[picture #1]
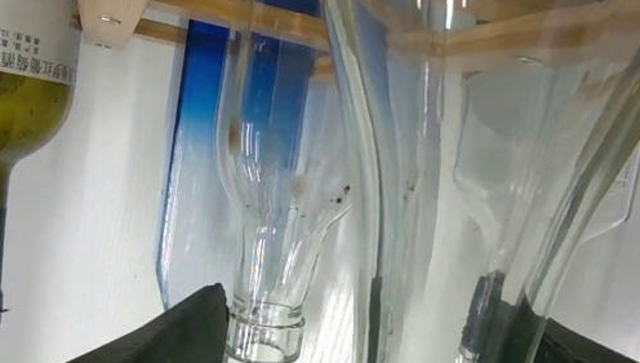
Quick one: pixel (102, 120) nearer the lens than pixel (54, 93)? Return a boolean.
False
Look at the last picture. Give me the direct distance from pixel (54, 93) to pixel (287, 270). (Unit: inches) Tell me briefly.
The estimated distance from pixel (287, 270) to pixel (54, 93) is 5.0in.
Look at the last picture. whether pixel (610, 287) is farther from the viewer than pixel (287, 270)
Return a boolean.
True
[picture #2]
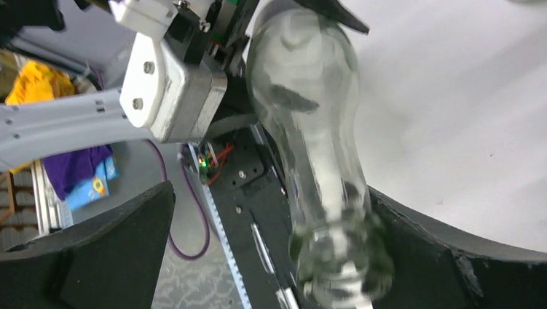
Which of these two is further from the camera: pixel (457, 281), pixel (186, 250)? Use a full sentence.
Of pixel (457, 281) and pixel (186, 250), the one farther from the camera is pixel (186, 250).
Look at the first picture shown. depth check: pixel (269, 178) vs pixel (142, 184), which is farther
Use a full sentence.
From the camera's viewpoint, the farther of pixel (269, 178) and pixel (142, 184) is pixel (142, 184).
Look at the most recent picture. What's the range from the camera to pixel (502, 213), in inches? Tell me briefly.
Pixel (502, 213) lies at roughly 13.1in from the camera.
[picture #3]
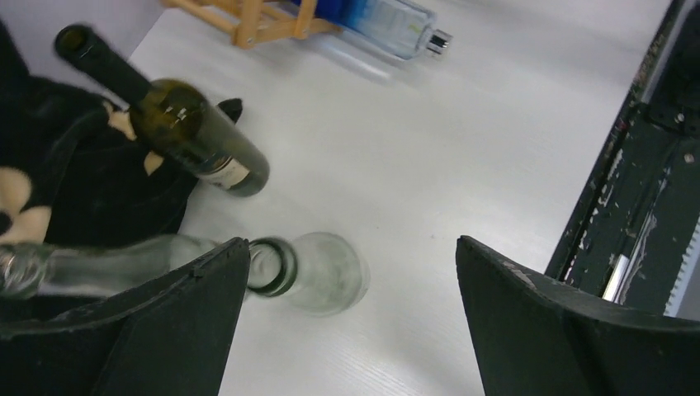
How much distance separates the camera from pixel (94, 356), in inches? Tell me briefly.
The z-distance from the camera to pixel (94, 356) is 2.4in.
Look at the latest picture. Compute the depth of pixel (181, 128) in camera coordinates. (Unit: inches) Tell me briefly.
Pixel (181, 128) lies at roughly 12.6in from the camera.
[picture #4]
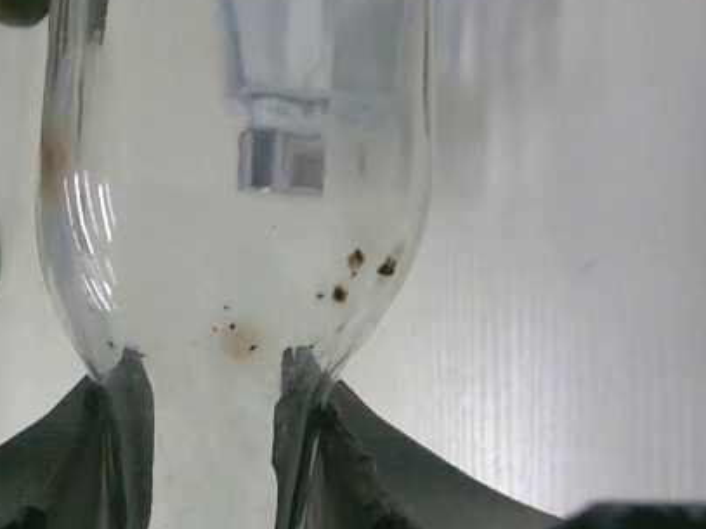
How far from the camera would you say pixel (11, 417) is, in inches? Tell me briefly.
Pixel (11, 417) is at a depth of 17.5in.
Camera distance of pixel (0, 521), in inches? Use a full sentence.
Seen from the camera, pixel (0, 521) lies at a depth of 2.5in.
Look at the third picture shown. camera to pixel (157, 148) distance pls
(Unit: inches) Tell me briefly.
The distance between the lens and pixel (157, 148) is 12.9in.
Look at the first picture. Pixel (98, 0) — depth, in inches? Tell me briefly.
The camera is separated from pixel (98, 0) by 7.0in.
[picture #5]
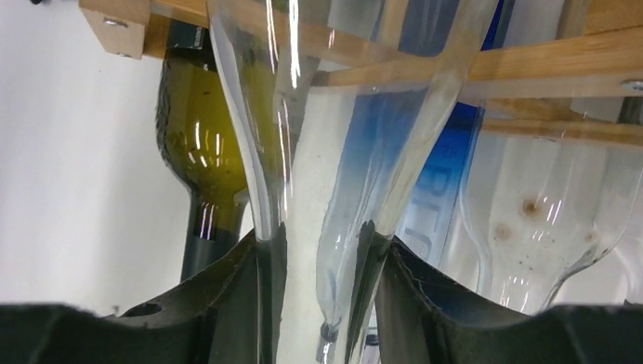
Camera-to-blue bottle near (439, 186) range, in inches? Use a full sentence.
The camera is separated from the blue bottle near (439, 186) by 10.3in.
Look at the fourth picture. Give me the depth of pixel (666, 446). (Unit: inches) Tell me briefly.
Judging by eye, pixel (666, 446) is 10.4in from the camera.
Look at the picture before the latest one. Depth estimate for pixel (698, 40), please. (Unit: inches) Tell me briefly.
The depth of pixel (698, 40) is 10.6in.
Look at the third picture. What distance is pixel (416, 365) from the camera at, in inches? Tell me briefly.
The distance from the camera to pixel (416, 365) is 17.1in.
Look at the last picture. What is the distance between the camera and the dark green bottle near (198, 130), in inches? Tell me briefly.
The depth of the dark green bottle near (198, 130) is 7.4in.
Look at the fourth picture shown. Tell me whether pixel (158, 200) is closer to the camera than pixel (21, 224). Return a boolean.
True
